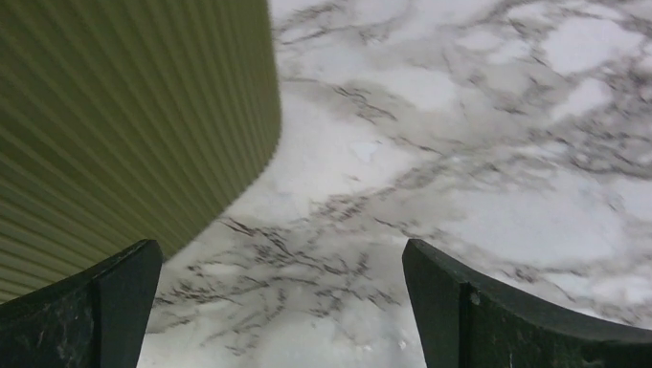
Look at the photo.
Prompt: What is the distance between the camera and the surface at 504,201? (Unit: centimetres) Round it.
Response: The camera is 21 cm from the surface at 504,201.

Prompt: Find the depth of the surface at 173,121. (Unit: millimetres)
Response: Maybe 146 mm.

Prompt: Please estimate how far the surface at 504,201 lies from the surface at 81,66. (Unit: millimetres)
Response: The distance is about 191 mm.

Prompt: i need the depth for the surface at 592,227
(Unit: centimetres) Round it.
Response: Somewhere near 21 cm.

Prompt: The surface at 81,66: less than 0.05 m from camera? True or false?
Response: False.

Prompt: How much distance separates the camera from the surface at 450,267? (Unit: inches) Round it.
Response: Somewhere near 5 in.

